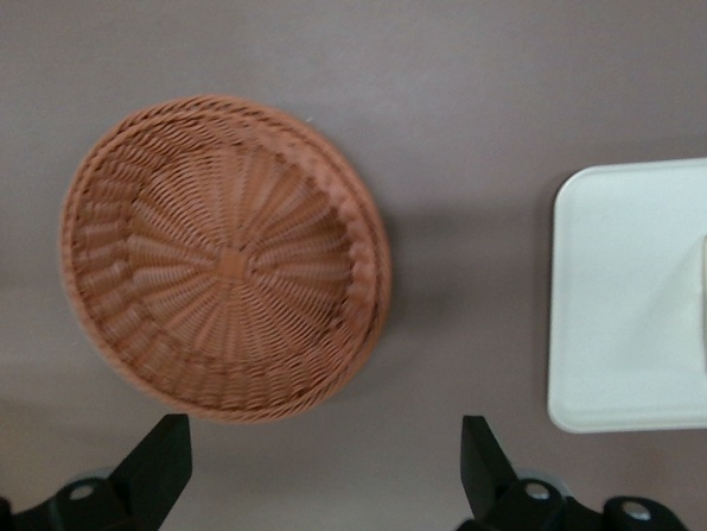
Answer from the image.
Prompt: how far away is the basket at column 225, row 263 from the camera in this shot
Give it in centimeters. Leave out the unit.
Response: 44.3

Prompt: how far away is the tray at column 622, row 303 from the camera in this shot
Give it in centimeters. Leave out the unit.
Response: 43.3

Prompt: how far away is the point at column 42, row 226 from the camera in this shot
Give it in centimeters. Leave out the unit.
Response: 46.2

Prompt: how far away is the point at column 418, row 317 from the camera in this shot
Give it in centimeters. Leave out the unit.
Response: 45.5

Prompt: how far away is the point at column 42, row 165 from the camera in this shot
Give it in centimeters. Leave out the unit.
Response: 44.6

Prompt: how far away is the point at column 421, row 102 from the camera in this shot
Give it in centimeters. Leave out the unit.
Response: 40.2

